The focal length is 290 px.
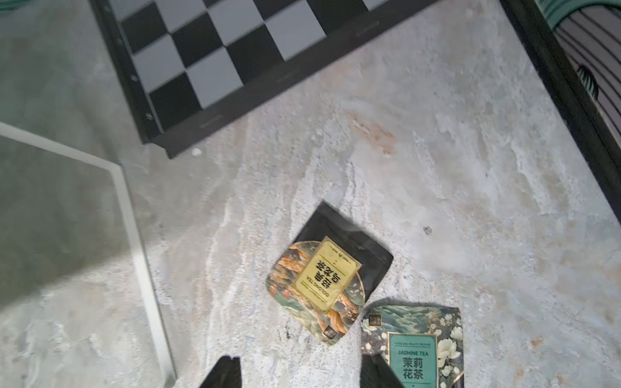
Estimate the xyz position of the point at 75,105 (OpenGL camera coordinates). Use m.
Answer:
(-0.250, 0.088, -0.296)

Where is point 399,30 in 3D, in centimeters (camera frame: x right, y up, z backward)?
(8.2, 14.2, -28.2)

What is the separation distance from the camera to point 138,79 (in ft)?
0.829

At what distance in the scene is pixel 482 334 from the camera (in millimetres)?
238

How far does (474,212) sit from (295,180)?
15.4 centimetres

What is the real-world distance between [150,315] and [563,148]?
385 mm

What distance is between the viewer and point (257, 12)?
0.836 feet

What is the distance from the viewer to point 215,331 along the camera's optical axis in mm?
247

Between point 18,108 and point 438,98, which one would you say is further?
point 18,108

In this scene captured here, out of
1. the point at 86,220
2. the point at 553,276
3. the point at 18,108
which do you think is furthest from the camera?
the point at 18,108

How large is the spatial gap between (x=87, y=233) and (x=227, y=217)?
143 millimetres

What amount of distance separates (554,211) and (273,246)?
0.236 metres

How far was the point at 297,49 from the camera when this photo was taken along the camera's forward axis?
0.245m

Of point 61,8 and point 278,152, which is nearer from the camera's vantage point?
point 278,152

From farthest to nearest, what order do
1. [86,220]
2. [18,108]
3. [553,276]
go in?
[18,108]
[86,220]
[553,276]

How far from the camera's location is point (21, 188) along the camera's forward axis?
0.282m

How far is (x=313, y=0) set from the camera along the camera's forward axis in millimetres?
256

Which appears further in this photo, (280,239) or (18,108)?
(18,108)

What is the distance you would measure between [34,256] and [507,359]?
43.9cm

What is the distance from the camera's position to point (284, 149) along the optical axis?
0.885 feet

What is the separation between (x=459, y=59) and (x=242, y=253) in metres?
0.255

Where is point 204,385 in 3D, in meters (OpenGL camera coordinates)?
(-0.029, -0.049, -0.076)

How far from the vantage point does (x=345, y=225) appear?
9.96 inches
